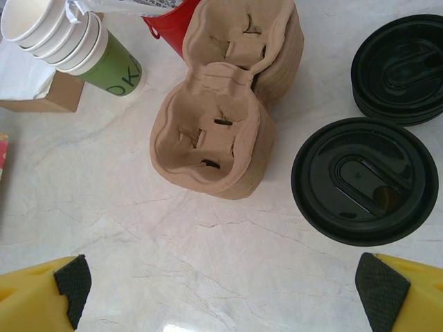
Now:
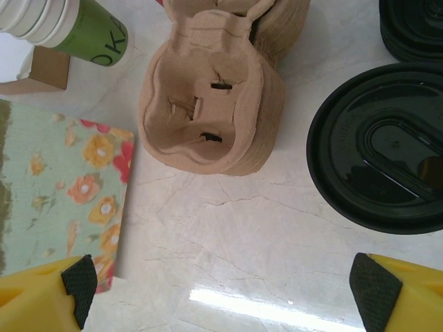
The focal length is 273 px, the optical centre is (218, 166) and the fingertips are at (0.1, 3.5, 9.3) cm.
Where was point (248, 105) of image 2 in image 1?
[247, 138]
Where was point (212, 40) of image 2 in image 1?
[221, 85]
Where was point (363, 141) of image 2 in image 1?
[334, 172]
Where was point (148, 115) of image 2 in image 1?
[159, 140]
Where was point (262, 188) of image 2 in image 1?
[250, 214]
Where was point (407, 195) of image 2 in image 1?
[366, 213]
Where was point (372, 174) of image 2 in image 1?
[341, 197]
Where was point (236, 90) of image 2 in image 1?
[235, 127]
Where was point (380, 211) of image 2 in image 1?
[346, 226]
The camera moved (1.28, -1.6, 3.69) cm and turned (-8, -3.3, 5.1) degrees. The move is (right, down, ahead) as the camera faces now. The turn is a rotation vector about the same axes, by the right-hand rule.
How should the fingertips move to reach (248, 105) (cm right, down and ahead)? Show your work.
Same point in image 1: (247, 138)
Lens distortion: small, but the point shifts too little to triangulate reliably
Estimated depth ≈ 18.8 cm
Right of the camera = (x - centre x) · depth / focal length = (248 - 218) · 18.8 / 273 = 2.1 cm
Down from the camera = (y - centre y) · depth / focal length = (105 - 166) · 18.8 / 273 = -4.2 cm
Offset = (right, down, depth) - fingertips = (2.1, -4.2, 18.8) - (0.1, 3.5, 9.3) = (2.0, -7.7, 9.5) cm
Between the fingers? no
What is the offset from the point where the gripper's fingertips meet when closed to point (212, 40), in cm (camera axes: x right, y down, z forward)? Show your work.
Same point in image 1: (221, 85)
Lens distortion: small
With the camera's turn undone = (221, 85) rotated by (8, 3.3, -5.1) degrees = (228, 41)
Disparity in x = 228 - 212 = 16 px
Pixels from centre = 228 - 218 = 10 px
Depth = (focal length · move right - pixels from centre · move ahead) / disparity = (273 · 1.28 - 10 · 3.69) / 16 = (349.44 - 36.9) / 16 = 312.54 / 16 = 19.5 cm
Right of the camera = (x - centre x) · depth / focal length = (212 - 218) · 19.5 / 273 = -0.4 cm
Down from the camera = (y - centre y) · depth / focal length = (40 - 166) · 19.5 / 273 = -9.0 cm
Offset = (right, down, depth) - fingertips = (-0.4, -9.0, 19.5) - (0.1, 3.5, 9.3) = (-0.5, -12.5, 10.2) cm
Between the fingers? no
